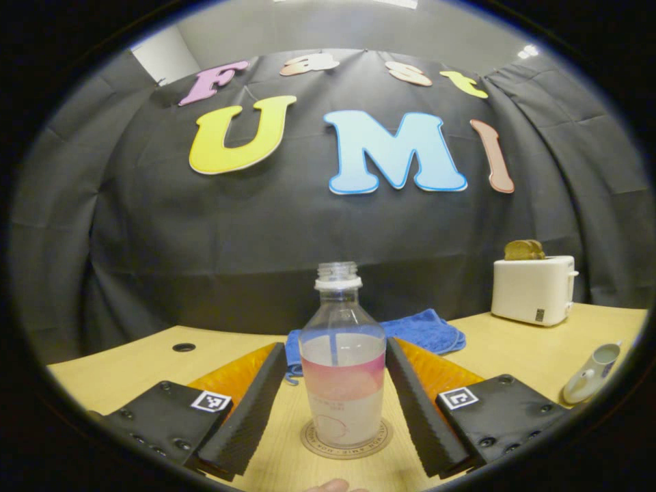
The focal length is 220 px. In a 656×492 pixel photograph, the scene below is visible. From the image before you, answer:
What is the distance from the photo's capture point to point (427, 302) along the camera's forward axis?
19.64 inches

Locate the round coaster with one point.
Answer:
(348,451)

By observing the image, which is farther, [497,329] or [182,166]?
[182,166]

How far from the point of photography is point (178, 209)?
51.5cm

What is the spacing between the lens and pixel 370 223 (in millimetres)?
505

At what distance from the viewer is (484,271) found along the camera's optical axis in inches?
19.63

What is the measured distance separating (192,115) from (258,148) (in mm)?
411

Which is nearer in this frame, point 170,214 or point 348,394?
point 348,394

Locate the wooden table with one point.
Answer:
(117, 369)

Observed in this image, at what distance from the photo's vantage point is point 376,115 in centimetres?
53.7

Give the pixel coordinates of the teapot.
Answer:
(589, 372)

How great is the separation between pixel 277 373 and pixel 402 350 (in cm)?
8.3

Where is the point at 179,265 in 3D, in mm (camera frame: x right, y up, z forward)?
(-417, -60, 507)

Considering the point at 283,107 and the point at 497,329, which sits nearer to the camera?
the point at 497,329

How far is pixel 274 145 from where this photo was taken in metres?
0.534

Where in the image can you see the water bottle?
[343, 383]

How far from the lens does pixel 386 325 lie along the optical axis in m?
0.468

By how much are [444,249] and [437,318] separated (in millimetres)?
196

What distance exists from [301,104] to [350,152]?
279mm

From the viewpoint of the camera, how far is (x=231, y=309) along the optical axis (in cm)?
51.2

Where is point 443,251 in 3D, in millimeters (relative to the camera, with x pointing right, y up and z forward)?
(291, -14, 498)
